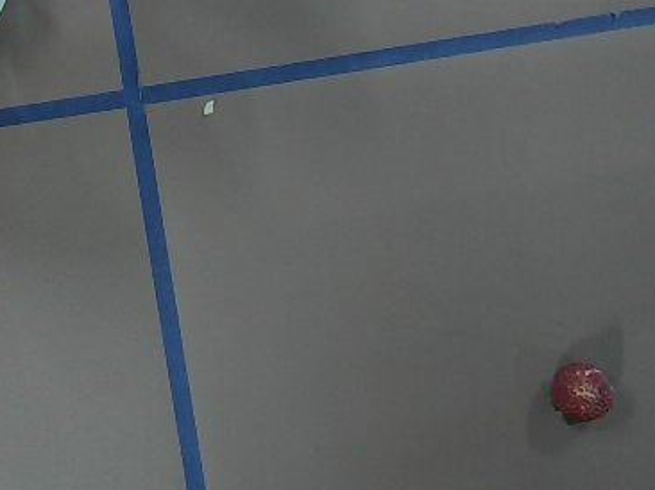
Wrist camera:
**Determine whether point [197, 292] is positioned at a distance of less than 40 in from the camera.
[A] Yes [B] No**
[A]

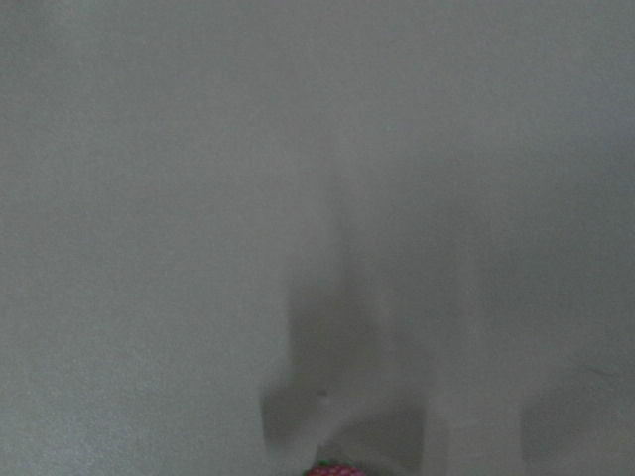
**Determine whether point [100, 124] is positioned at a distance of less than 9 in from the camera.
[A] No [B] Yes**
[B]

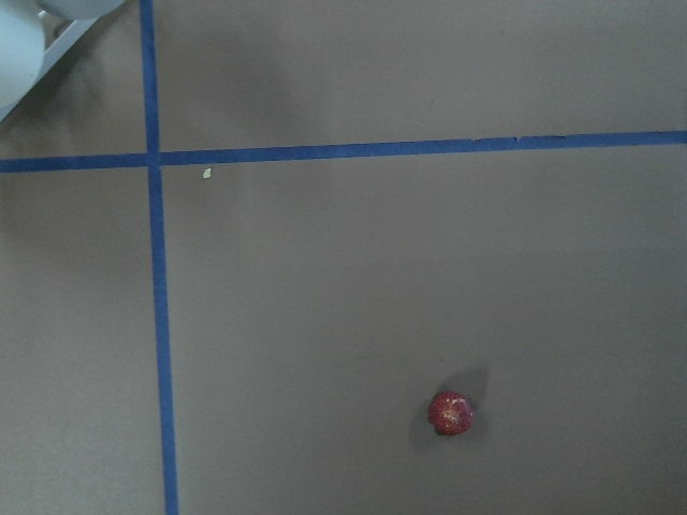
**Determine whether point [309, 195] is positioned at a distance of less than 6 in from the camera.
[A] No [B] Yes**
[A]

